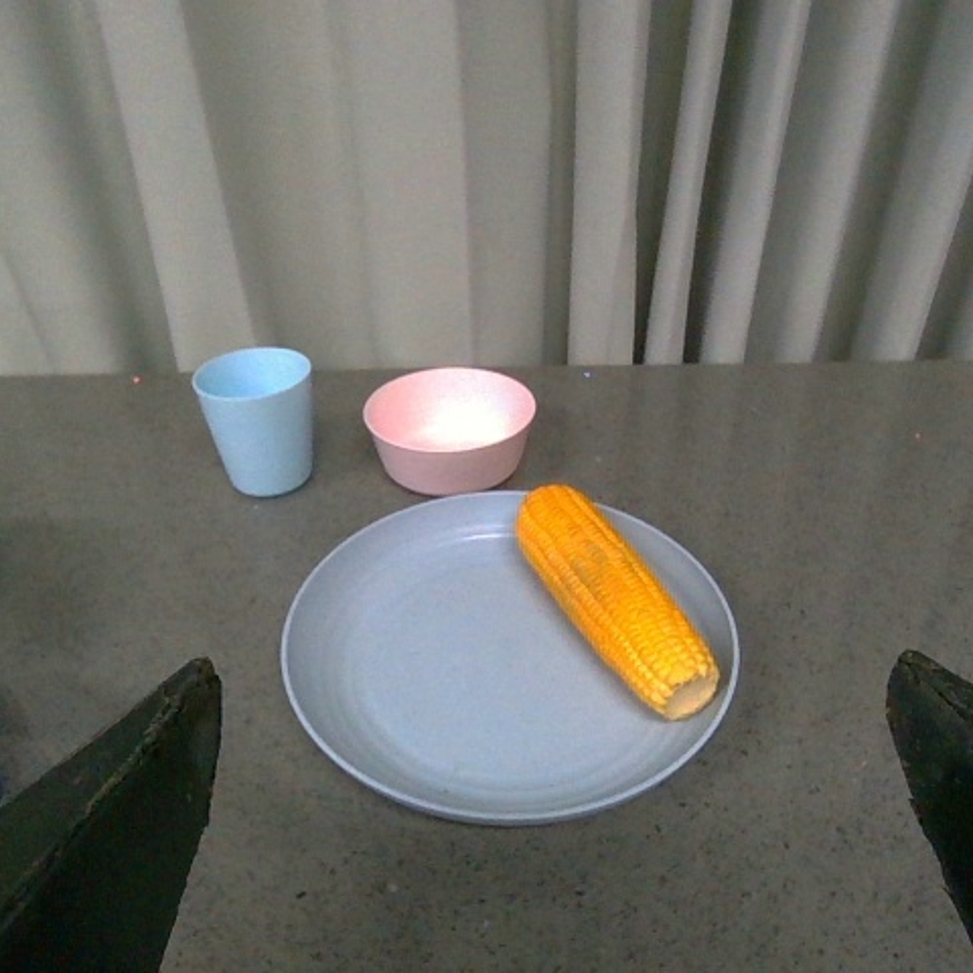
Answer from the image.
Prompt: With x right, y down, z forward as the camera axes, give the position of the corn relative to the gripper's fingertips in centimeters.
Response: 4.9, 1.9, 30.5

